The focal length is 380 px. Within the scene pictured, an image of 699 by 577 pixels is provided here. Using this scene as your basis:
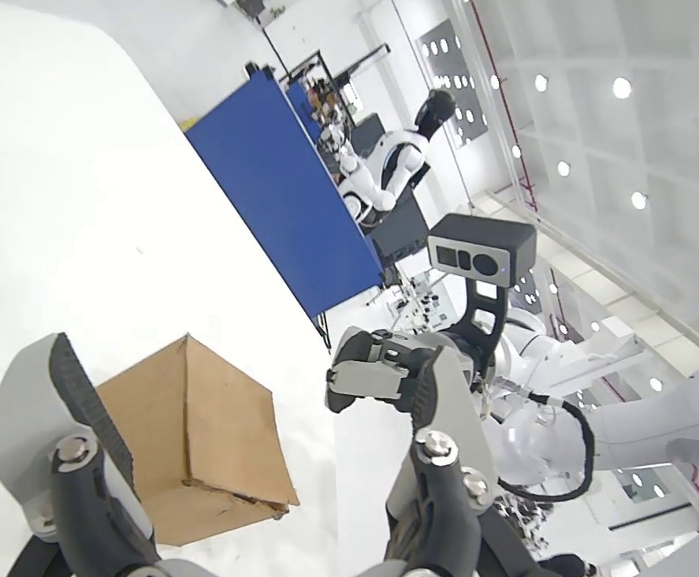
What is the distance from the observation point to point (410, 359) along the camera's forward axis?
276 mm

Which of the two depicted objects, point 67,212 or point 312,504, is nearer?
point 67,212

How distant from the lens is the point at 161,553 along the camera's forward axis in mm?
183

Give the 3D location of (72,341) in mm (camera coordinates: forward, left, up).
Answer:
(206, 170, -30)

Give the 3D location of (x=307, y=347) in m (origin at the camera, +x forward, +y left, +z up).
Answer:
(0.619, 0.068, -0.096)

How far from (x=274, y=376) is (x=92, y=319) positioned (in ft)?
0.83

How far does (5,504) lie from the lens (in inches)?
4.97

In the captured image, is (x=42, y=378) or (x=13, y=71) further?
(x=13, y=71)

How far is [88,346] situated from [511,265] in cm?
27.7

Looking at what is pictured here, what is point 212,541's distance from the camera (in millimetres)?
227

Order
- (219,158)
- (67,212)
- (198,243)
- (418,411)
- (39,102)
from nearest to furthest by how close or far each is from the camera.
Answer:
(418,411)
(67,212)
(39,102)
(198,243)
(219,158)

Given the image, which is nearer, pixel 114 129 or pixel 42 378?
pixel 42 378

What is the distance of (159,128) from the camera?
487mm

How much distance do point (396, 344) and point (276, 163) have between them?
794 millimetres

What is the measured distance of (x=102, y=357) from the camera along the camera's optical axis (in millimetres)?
220

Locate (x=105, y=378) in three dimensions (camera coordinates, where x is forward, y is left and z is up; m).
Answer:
(0.215, 0.156, -0.056)

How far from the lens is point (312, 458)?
43.7 centimetres

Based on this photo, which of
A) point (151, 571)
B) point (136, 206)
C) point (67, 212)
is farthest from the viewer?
point (136, 206)

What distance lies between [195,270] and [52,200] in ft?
0.53

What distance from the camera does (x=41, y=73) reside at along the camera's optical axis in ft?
1.00

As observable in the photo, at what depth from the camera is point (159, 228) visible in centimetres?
37.0

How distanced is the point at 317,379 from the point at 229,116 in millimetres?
678

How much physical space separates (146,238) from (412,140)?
2.30 m
